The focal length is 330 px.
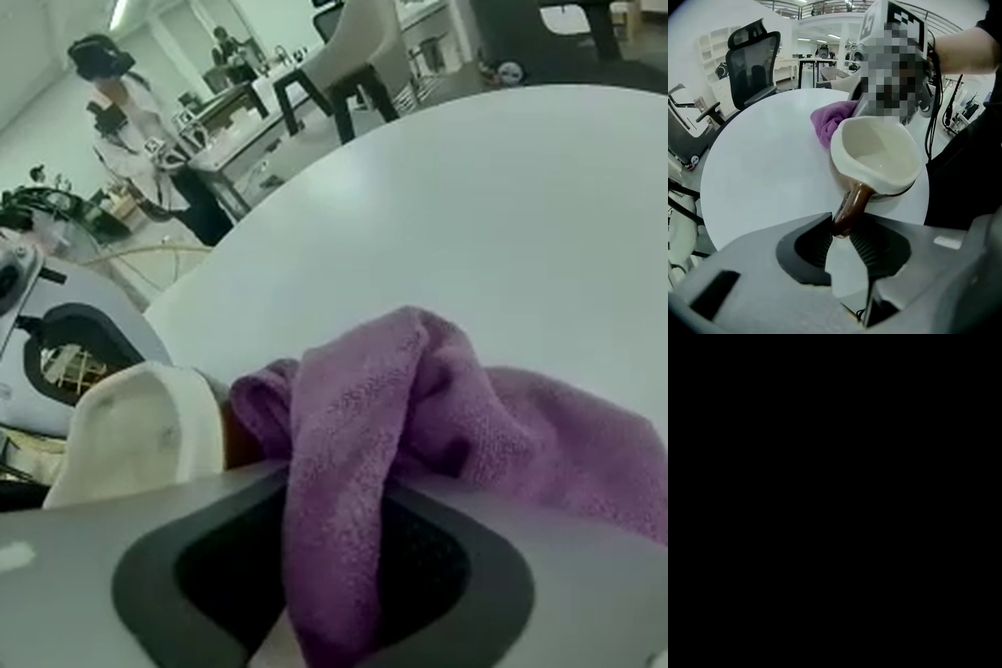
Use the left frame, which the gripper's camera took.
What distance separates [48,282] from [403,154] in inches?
10.61

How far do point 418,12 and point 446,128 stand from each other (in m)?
2.37

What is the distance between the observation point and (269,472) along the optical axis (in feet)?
0.31

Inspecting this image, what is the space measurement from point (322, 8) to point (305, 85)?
212.1 cm

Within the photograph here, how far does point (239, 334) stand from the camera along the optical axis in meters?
0.23

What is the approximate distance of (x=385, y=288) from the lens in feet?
0.60

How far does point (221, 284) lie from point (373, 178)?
15.8 cm

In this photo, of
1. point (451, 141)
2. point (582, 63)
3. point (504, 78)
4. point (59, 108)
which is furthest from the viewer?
point (59, 108)

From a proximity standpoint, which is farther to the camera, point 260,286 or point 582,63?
point 582,63

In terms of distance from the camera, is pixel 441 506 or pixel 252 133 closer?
pixel 441 506

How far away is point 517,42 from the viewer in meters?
1.28

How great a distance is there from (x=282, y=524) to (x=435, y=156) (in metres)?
0.26

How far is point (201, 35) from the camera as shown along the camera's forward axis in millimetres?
3306

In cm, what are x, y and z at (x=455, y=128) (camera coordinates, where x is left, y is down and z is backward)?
(-10.3, -17.1, -23.5)

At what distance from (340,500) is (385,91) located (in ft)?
2.87

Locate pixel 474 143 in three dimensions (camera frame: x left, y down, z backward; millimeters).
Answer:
(-107, -142, -212)

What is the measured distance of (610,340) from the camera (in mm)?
110

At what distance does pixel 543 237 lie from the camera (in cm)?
14.8

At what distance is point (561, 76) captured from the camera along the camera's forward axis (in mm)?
1296

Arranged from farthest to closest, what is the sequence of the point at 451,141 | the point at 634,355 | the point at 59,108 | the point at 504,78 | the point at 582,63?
the point at 59,108 > the point at 504,78 > the point at 582,63 > the point at 451,141 > the point at 634,355

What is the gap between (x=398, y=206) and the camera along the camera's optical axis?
216 mm

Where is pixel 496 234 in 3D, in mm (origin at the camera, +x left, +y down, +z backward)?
(-90, -53, -164)

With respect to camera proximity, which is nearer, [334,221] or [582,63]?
[334,221]
